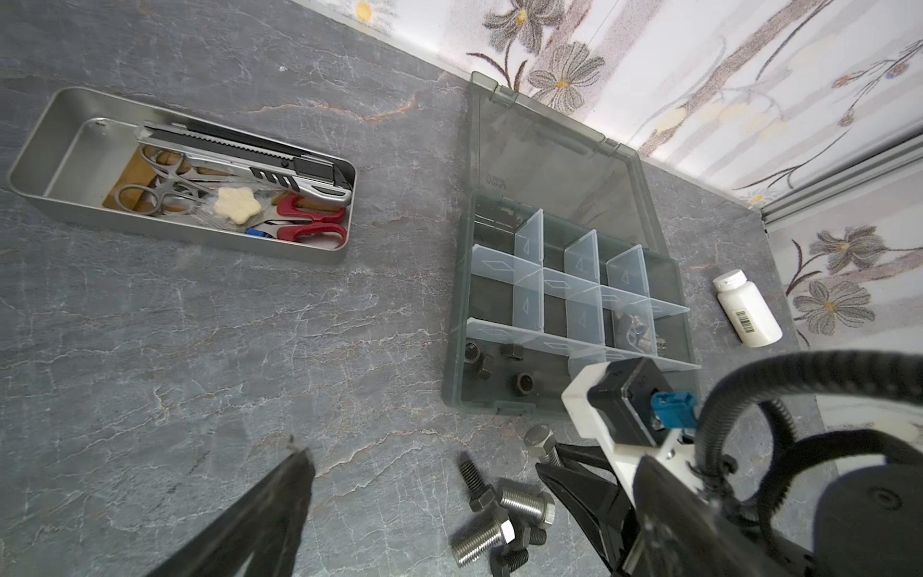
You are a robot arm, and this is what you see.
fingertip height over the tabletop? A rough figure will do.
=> around 19 centimeters
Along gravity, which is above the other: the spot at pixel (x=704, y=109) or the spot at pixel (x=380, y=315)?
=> the spot at pixel (x=704, y=109)
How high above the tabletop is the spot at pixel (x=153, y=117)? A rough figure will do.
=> around 2 centimeters
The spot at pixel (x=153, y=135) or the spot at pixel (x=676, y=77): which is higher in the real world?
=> the spot at pixel (x=676, y=77)
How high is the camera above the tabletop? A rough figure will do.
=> around 29 centimeters
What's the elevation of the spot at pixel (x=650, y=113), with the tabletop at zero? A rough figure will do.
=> around 4 centimeters
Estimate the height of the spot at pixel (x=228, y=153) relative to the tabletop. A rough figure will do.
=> around 2 centimeters
